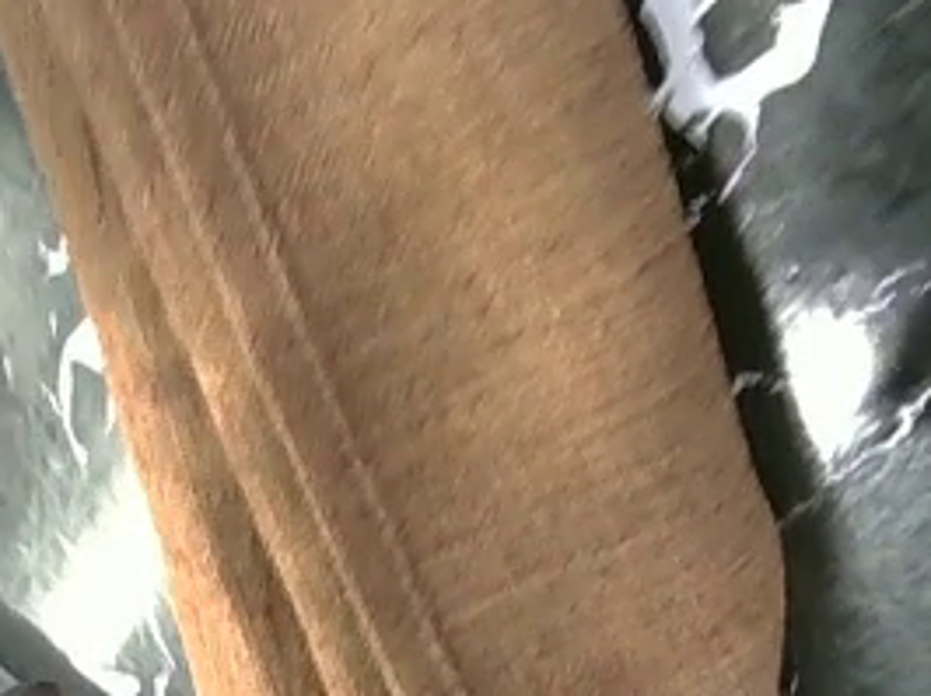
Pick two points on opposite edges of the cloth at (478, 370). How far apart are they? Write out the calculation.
Physical size ~ 7.7 cm
Endpoints: (144, 481), (702, 296)
Size in the image = sqrt((702 - 144)**2 + (481 - 296)**2) = 588 px
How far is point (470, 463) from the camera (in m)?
0.170
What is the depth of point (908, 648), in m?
0.194
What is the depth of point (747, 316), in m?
0.182
